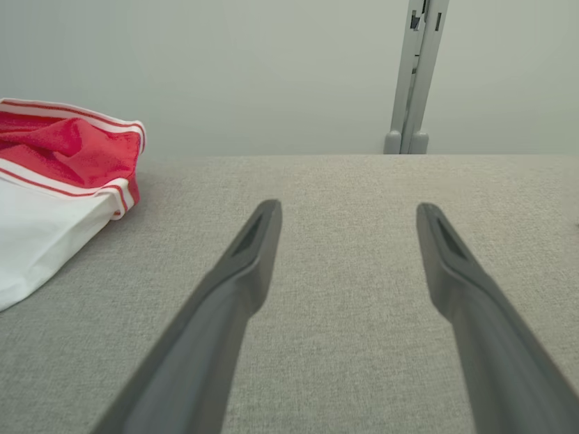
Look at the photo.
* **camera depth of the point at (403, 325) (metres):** 0.228
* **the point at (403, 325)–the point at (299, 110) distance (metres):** 0.612
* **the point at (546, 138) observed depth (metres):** 0.779
